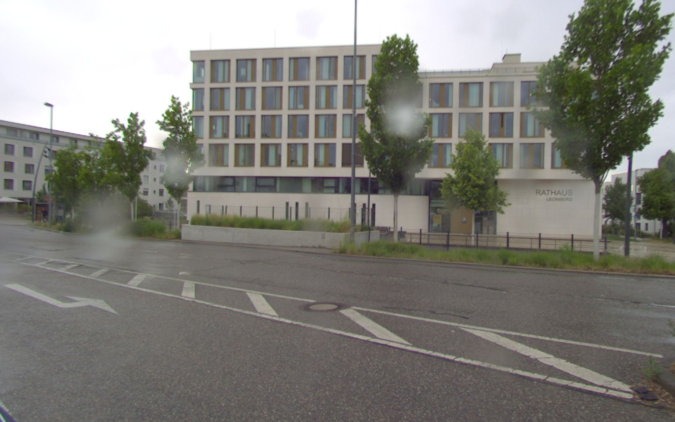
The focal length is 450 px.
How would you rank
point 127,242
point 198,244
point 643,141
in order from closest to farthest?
1. point 643,141
2. point 198,244
3. point 127,242

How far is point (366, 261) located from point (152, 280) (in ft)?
21.6

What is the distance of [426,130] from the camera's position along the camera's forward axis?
54.9 ft

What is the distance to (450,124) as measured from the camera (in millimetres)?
48422

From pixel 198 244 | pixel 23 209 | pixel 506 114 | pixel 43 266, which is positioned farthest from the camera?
pixel 23 209

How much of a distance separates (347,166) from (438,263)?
3829 centimetres

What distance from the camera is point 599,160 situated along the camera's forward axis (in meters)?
12.7

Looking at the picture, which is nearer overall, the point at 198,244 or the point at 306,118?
the point at 198,244

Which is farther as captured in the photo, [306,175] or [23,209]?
[23,209]

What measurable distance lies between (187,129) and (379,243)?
556 inches

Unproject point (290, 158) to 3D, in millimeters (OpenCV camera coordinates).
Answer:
(-5448, -5971, 52231)

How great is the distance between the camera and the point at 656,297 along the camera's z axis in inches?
293

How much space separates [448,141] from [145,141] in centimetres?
3158

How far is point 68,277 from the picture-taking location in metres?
11.0

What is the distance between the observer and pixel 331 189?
52.0 meters

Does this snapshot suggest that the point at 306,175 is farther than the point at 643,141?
Yes

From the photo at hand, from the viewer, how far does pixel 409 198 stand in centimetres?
5112

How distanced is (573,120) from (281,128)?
139ft

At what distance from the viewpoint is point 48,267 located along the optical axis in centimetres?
1346

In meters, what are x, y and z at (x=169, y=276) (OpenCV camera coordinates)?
(-4.06, 1.53, 11.04)

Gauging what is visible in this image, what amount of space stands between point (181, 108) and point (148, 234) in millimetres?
7119

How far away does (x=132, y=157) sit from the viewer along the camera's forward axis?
2770cm

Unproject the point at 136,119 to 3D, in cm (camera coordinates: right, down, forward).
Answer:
(-1257, -557, 2847)
